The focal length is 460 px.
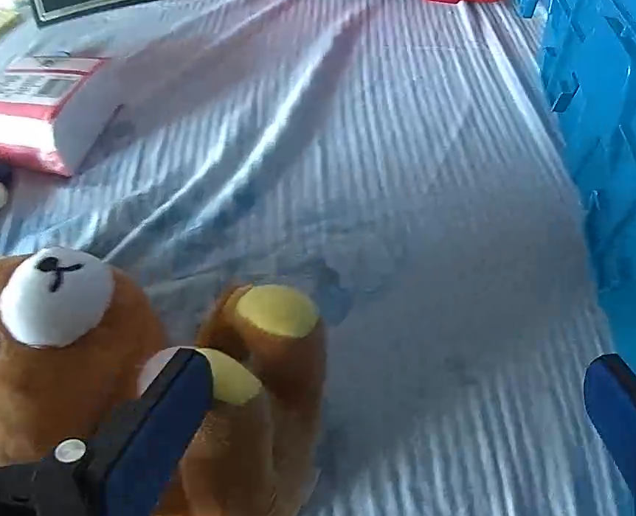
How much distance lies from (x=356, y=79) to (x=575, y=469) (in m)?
0.317

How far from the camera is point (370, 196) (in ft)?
0.926

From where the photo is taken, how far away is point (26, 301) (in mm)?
132

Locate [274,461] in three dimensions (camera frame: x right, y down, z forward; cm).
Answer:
(-1.7, 7.2, 15.0)

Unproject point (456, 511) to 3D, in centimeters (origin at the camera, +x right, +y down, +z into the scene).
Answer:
(6.0, 12.3, 18.5)

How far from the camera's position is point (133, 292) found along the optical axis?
0.168 metres

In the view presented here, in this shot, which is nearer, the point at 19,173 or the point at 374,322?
the point at 374,322

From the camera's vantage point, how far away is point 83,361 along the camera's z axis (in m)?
0.138

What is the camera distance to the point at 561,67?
20.9 centimetres

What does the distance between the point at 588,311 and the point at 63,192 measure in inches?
14.08

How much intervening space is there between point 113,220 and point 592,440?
12.25 inches

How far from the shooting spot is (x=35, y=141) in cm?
27.0

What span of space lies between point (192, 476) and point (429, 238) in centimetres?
19.4

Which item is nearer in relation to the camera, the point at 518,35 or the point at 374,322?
the point at 374,322

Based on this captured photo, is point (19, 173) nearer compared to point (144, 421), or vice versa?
point (144, 421)

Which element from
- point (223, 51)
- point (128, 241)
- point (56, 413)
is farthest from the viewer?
point (223, 51)

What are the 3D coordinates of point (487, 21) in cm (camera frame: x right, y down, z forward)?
(17.0, -24.8, 40.4)

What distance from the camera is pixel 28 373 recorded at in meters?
0.125

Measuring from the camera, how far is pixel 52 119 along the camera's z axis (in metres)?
0.260

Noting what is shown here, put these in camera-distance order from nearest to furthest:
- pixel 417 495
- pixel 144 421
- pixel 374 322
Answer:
pixel 144 421 → pixel 417 495 → pixel 374 322

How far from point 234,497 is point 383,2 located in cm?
45.7

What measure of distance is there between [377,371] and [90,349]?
5.48 inches

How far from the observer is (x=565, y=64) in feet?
0.669
